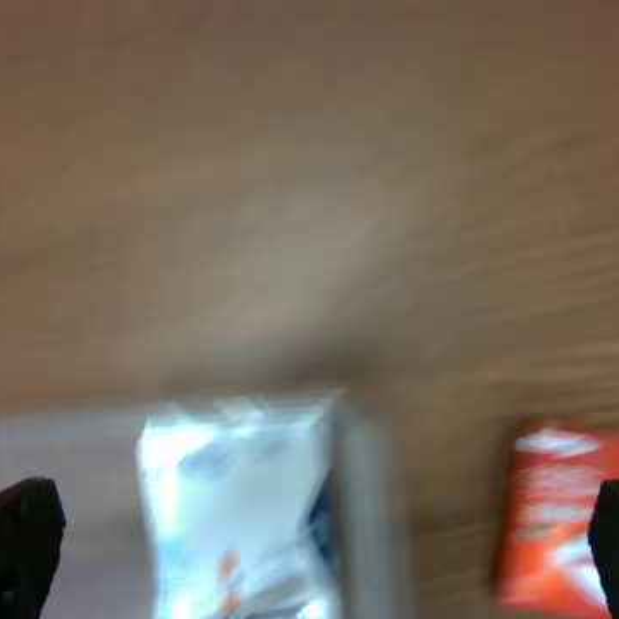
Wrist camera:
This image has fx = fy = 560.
measured fingertip distance to the red box located at <569, 456>: 20.7 cm.
